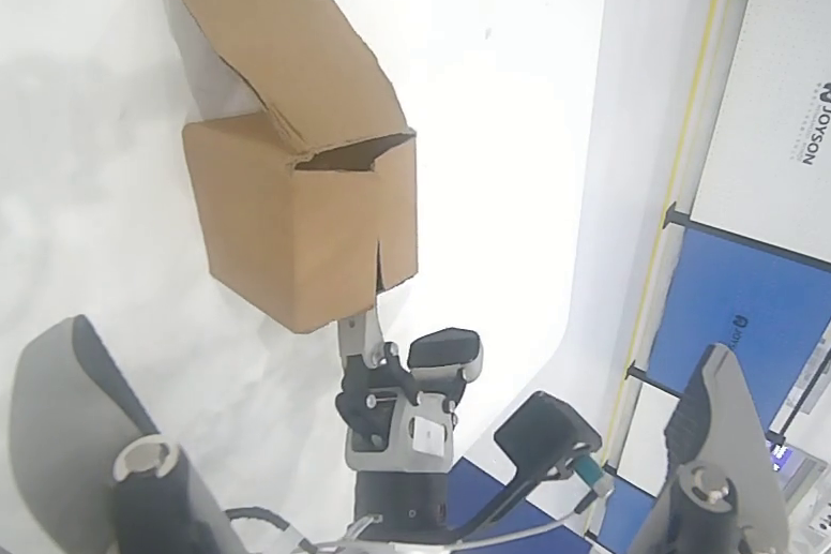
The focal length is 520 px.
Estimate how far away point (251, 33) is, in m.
0.21
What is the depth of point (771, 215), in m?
2.85
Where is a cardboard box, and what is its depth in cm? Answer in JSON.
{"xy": [306, 206], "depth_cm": 21.2}
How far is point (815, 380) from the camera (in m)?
3.21
